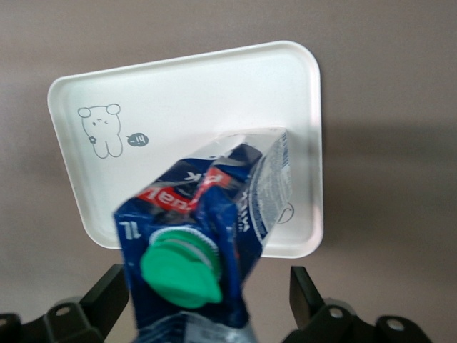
If we moved the tray located at 146,114 instead of the camera, which way sideways would it need to go to be horizontally centred in the photo? Format: JSON
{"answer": "right"}
From where the camera sits, is the tray located at 146,114 farther or closer than the green cap located at 180,266? Format: JSON
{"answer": "farther"}
Is the green cap located at 180,266 less than 6 centimeters in width? Format: JSON
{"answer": true}
The tray located at 146,114 is the goal: which vertical direction on screen gets the green cap located at 180,266 there? Format: JSON
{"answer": "up"}
